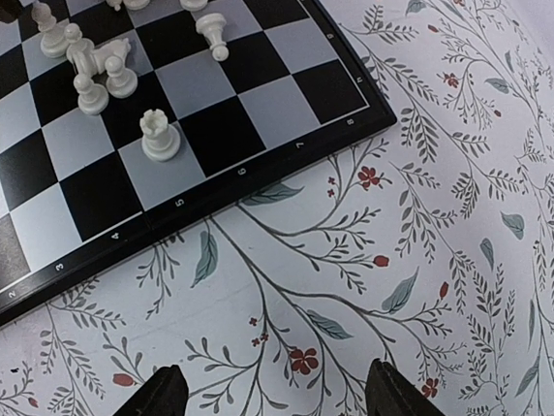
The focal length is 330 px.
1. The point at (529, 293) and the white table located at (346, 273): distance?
0.17 m.
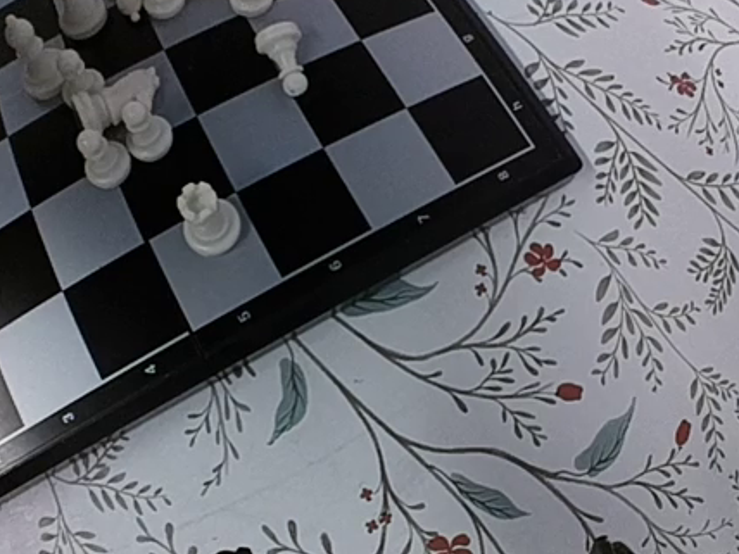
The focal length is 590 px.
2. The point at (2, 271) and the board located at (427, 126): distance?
0.15 m.
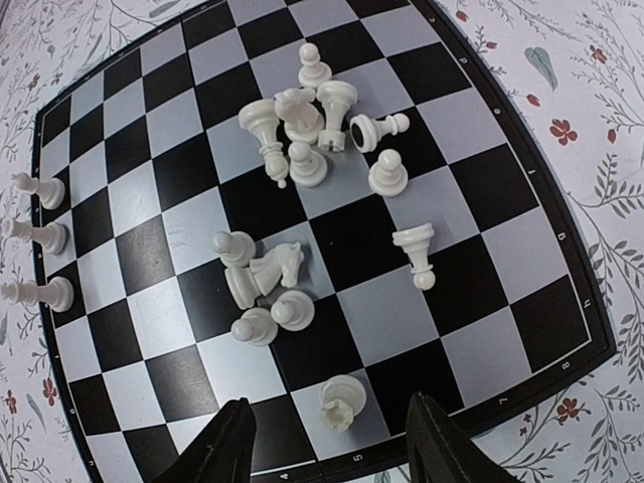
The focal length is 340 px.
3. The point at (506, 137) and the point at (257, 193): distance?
0.11 m.
